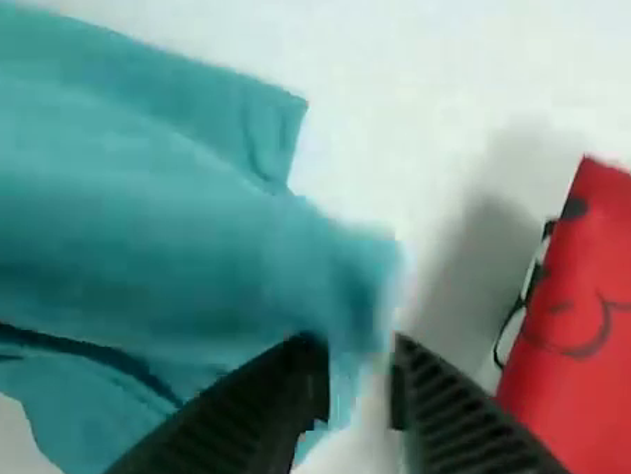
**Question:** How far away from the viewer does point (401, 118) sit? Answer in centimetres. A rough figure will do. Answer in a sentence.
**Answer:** Point (401, 118) has a depth from the camera of 23 cm.

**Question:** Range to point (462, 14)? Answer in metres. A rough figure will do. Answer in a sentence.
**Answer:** From where the picture was taken, point (462, 14) is about 0.24 m away.

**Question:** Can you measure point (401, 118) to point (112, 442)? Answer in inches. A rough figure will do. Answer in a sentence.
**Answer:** Measured in 3D, the distance from point (401, 118) to point (112, 442) is 6 in.

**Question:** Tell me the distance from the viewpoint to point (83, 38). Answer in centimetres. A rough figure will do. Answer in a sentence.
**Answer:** In this image, the depth of point (83, 38) is roughly 21 cm.

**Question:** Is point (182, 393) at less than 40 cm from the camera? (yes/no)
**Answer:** Yes

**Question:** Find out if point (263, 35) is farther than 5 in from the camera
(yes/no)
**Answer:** Yes

